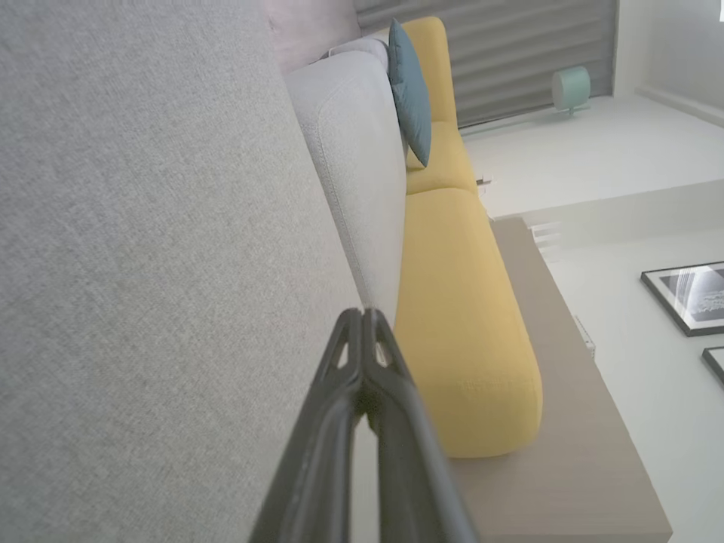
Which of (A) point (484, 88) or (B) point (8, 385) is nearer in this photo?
(B) point (8, 385)

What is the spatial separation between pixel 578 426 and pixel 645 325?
819 mm

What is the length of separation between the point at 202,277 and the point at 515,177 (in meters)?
2.493

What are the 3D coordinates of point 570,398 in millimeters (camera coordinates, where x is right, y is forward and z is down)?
(598, 1035, 365)

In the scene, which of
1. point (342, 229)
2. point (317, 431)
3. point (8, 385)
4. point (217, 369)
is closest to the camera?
point (317, 431)

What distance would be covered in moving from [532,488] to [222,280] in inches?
38.26

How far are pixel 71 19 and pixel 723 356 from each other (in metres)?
1.838

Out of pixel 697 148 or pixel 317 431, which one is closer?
pixel 317 431

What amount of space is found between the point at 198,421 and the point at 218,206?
0.403 feet

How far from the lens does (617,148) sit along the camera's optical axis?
7.744ft

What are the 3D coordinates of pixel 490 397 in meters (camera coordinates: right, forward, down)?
(0.284, 0.803, 0.278)

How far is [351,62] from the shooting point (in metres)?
1.098

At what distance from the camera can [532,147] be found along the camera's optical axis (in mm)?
2710

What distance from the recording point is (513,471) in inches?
35.69

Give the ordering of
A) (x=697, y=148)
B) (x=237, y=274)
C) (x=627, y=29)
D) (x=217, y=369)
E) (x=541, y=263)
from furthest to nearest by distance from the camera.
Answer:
(x=627, y=29) > (x=697, y=148) > (x=541, y=263) > (x=237, y=274) > (x=217, y=369)

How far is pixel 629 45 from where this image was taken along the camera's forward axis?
3.067m

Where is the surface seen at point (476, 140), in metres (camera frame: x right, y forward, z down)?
(0.959, 3.141, -1.099)

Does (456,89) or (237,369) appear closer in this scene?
(237,369)

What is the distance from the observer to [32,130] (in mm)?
130

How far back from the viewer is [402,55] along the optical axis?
1.601m

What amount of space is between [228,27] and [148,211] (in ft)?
0.628

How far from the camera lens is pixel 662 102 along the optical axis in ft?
9.351

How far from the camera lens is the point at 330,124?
0.637m
